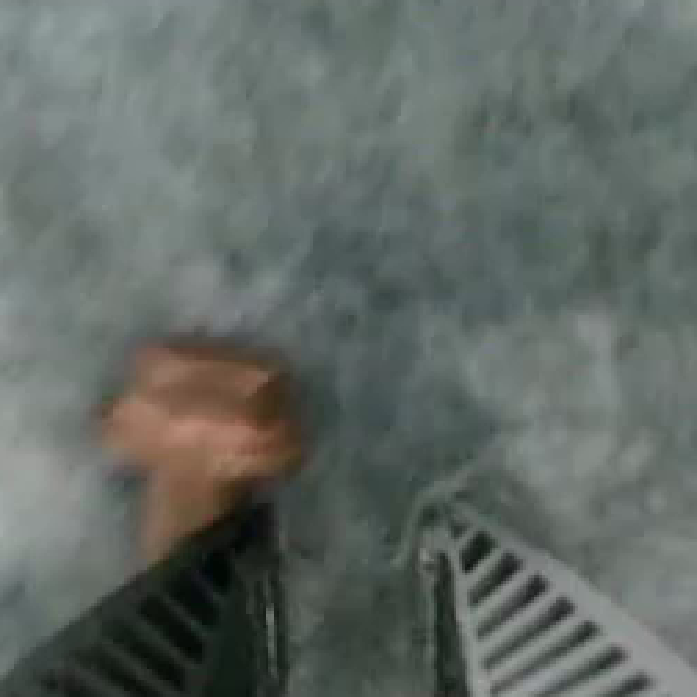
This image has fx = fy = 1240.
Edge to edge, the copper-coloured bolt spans 0.016 m.
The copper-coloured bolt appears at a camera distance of 0.110 m.
